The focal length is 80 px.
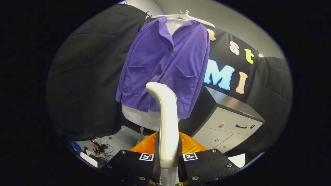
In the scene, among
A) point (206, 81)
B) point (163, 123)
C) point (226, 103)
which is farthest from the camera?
point (206, 81)

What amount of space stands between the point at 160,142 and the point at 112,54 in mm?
981

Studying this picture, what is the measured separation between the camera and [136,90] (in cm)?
37.1

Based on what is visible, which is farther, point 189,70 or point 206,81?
point 206,81

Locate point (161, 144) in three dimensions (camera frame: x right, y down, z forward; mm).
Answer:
(-8, 71, 94)

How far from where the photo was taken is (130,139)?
1.142m

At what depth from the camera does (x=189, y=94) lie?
0.362m

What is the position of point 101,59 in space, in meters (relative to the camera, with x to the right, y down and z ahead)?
(-0.658, -0.421, 0.569)

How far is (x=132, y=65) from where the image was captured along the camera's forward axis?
1.131ft

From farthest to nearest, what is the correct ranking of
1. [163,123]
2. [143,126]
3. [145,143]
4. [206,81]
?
[206,81]
[143,126]
[163,123]
[145,143]

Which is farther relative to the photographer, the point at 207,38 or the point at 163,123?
the point at 207,38

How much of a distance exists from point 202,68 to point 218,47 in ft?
2.451

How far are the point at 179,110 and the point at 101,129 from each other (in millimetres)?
1154

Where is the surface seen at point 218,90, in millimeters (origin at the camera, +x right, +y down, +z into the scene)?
(532, -80, 791)

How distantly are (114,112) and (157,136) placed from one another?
106.9 cm

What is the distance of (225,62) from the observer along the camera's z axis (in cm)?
70.9

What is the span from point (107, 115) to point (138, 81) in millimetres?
868

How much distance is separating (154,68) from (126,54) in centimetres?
75.7

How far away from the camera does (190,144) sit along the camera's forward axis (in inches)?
3.50

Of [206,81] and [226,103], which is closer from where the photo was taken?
[226,103]

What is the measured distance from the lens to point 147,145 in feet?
0.290

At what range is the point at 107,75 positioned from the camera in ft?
2.304

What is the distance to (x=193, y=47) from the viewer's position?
0.292m
